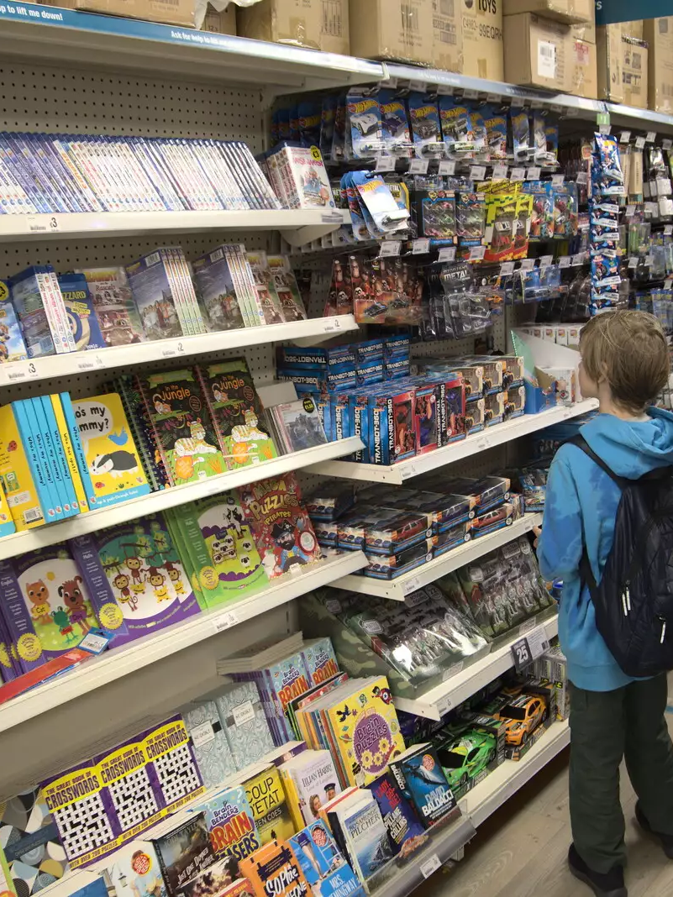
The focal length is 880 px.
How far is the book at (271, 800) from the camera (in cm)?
241.0
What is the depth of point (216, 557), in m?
2.465
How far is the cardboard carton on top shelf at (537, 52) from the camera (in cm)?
300.4
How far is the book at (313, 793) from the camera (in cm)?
247.9
